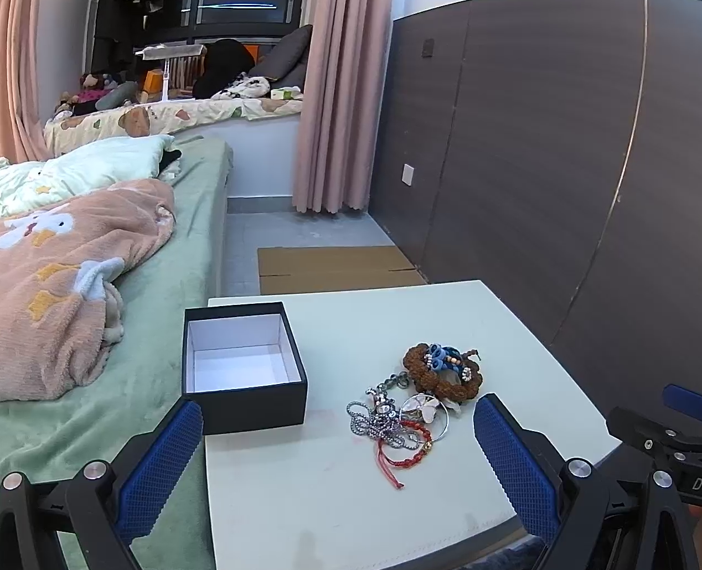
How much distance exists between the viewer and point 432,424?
314 millimetres

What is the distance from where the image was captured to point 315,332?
0.411 m

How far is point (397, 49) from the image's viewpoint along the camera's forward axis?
1471 mm

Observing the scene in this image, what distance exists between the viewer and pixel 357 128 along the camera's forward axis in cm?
167.5

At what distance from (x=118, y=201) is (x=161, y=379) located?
40.4 centimetres

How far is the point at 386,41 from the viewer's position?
145.2 centimetres

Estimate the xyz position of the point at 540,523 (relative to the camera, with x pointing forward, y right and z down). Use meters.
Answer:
(0.058, 0.047, 0.056)

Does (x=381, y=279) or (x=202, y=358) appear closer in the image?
(x=202, y=358)

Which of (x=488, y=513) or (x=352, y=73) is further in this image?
(x=352, y=73)

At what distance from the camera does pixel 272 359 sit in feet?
1.179

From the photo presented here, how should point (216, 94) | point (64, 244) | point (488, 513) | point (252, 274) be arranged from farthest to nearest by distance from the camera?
1. point (216, 94)
2. point (252, 274)
3. point (64, 244)
4. point (488, 513)

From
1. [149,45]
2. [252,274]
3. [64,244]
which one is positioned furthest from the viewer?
[149,45]

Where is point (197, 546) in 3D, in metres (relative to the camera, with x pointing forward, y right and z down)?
(0.179, -0.113, 0.194)

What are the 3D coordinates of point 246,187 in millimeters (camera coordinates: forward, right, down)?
(1790, -577, -552)

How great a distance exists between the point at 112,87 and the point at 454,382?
2.882m

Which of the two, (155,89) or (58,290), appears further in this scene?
(155,89)

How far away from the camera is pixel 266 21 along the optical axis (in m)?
1.999

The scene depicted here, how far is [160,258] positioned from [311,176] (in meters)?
1.298

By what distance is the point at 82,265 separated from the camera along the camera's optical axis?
13.66 inches

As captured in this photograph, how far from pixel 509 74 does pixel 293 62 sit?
1.343m

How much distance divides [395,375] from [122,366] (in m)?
0.307

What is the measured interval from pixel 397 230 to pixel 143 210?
129.2 centimetres

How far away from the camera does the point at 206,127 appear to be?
1.535 meters
